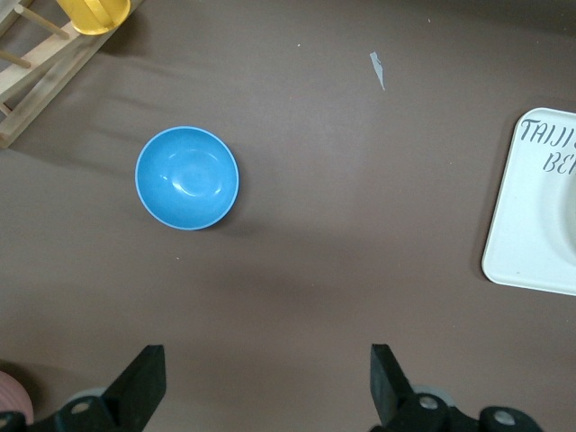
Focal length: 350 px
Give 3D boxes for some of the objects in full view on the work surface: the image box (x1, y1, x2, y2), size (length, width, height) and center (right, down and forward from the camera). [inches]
blue bowl: [135, 126, 239, 230]; [5.3, 5.2, 1.8]; [-5.3, -2.0, 19.2] in

